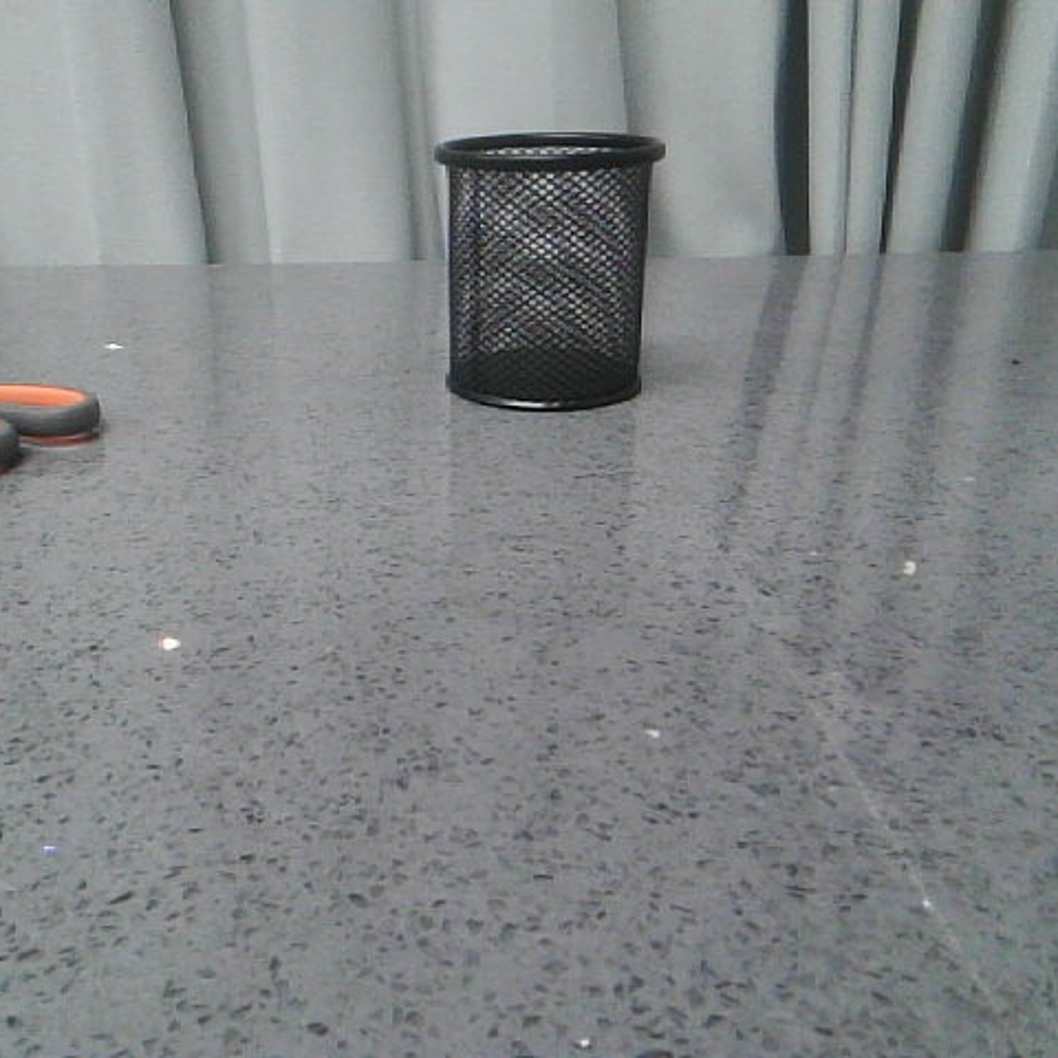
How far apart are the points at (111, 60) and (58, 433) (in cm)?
36.4
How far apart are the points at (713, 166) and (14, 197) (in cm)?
46.8
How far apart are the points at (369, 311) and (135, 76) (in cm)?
20.0
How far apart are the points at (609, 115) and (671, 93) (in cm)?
7.0
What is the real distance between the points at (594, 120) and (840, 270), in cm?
19.7
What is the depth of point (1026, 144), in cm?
69.0
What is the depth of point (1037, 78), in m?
0.677
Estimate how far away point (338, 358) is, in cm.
73.0
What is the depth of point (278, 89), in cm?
66.2
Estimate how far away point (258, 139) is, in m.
0.703
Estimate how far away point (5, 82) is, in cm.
70.4
